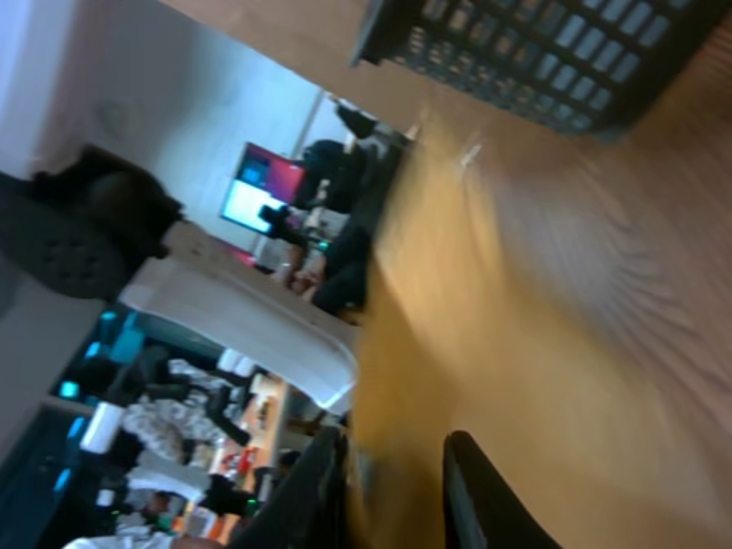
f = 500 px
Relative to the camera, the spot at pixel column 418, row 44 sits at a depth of 429 millimetres.
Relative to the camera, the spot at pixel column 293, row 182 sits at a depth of 2924 millimetres.
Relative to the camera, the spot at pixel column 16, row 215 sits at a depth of 318 millimetres.
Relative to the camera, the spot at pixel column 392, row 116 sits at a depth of 846 millimetres.
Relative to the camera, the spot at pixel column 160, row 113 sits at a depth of 4237 millimetres.
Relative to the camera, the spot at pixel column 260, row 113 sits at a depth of 4246 millimetres.
